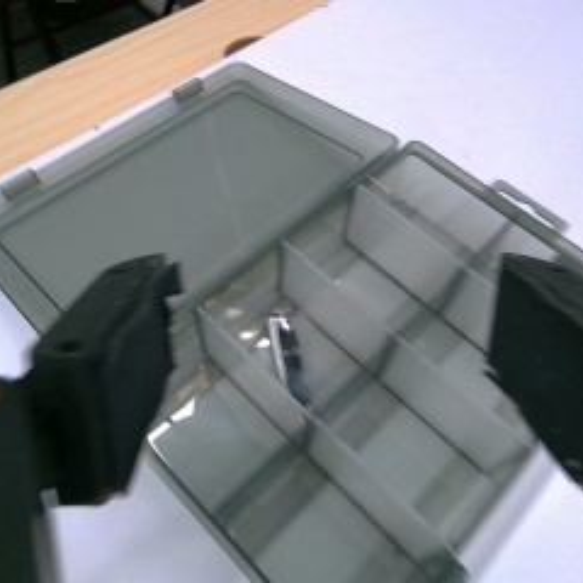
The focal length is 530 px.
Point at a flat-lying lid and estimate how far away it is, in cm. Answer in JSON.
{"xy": [190, 188], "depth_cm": 28.9}
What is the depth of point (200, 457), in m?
0.218
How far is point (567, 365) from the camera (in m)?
0.079
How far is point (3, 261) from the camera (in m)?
0.253
